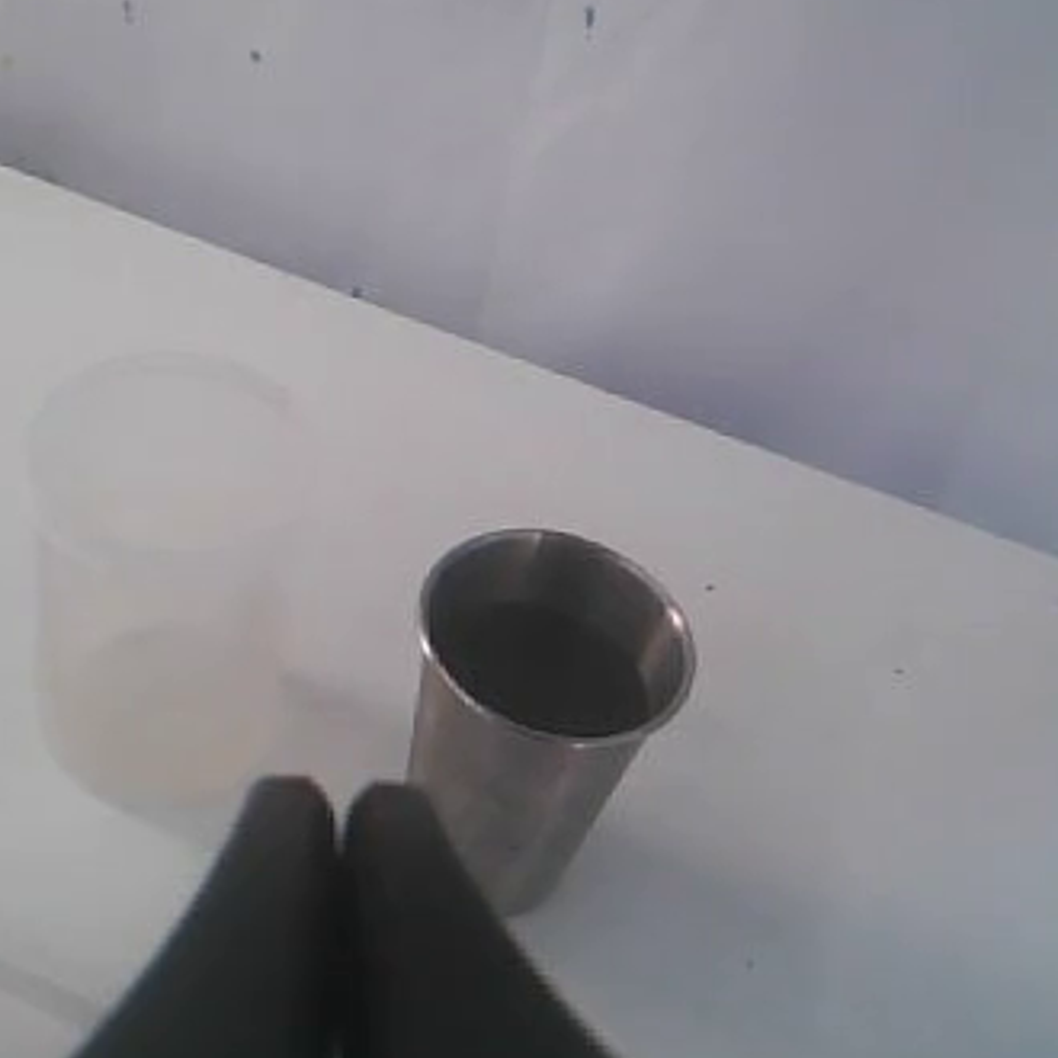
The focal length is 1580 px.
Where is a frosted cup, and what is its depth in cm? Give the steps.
Position in the image: (168, 460)
Opposite edges: (168, 354), (168, 799)
Apparent size = 799 - 354 = 445 px
Actual size ≈ 16.5 cm
Depth = focal length · actual size / apparent size = 1580 · 16.5 / 445 = 58.6 cm
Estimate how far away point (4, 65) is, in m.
0.870
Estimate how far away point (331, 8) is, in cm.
76.9
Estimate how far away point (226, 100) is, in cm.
82.8
